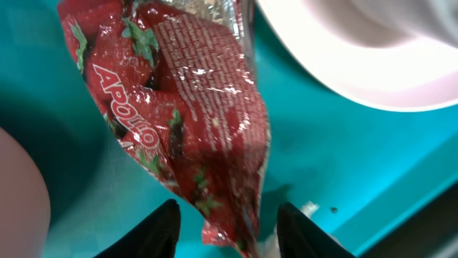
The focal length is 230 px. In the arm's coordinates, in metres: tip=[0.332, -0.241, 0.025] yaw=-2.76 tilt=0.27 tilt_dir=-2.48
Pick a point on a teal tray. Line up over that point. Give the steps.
Teal tray: pixel (363, 160)
Where the gripper would land: (227, 212)
Offset right in the image ≈ 0.089 m
Offset up in the image ≈ -0.001 m
Image right, in the arm's axes = (cos(yaw), sin(yaw)) = (cos(-2.76), sin(-2.76)) = (-0.928, -0.372)
Image up, in the arm's axes = (-sin(yaw), cos(yaw)) = (0.372, -0.928)
Move = offset right × image right + offset up × image up = 0.089 × (-0.928, -0.372) + (-0.001) × (0.372, -0.928) = (-0.083, -0.032) m
New position = tip + move = (0.332, -0.241) + (-0.083, -0.032) = (0.249, -0.273) m
Distance to move = √((-0.083)² + (-0.032)²) = 0.089 m
Lined up to begin with (within 0.02 m)? 0.089 ≥ 0.02, so no
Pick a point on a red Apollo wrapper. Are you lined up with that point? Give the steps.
Red Apollo wrapper: pixel (159, 58)
Where the gripper would land: (227, 212)
Offset right in the image ≈ -0.021 m
Offset up in the image ≈ 0.060 m
Image right, in the arm's axes = (cos(yaw), sin(yaw)) = (cos(-2.76), sin(-2.76)) = (-0.928, -0.372)
Image up, in the arm's axes = (-sin(yaw), cos(yaw)) = (0.372, -0.928)
Move = offset right × image right + offset up × image up = -0.021 × (-0.928, -0.372) + 0.060 × (0.372, -0.928) = (0.042, -0.048) m
New position = tip + move = (0.332, -0.241) + (0.042, -0.048) = (0.374, -0.289) m
Distance to move = √(0.042² + (-0.048)²) = 0.064 m
Lined up (within 0.02 m)? 0.064 ≥ 0.02, so no
